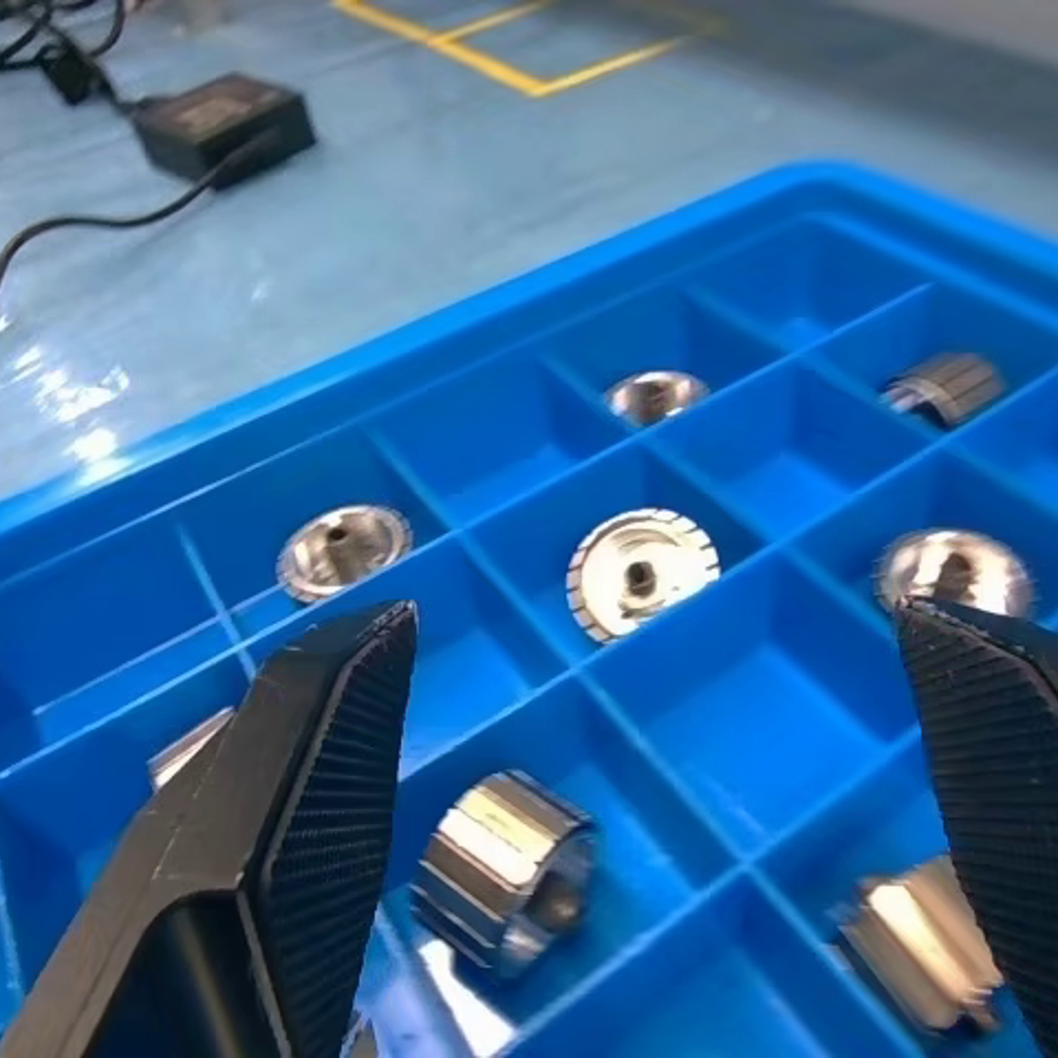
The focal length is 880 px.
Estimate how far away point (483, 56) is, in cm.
57.7
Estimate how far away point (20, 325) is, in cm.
38.5
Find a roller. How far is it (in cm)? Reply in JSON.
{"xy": [505, 867], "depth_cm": 15.8}
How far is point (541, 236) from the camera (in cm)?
40.1
